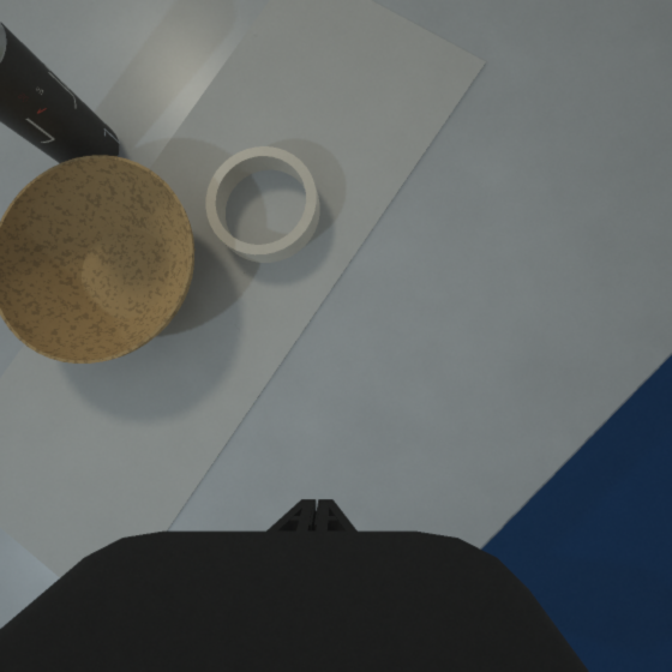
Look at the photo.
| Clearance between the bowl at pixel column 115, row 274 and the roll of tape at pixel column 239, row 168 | 18 mm |
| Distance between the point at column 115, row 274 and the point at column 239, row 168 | 143 mm |
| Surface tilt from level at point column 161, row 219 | 42° |
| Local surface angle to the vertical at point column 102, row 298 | 90° |
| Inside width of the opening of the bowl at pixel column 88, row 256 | 160 mm |
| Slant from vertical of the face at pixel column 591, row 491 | 90° |
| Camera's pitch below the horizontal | 82° |
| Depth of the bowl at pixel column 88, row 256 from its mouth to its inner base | 50 mm |
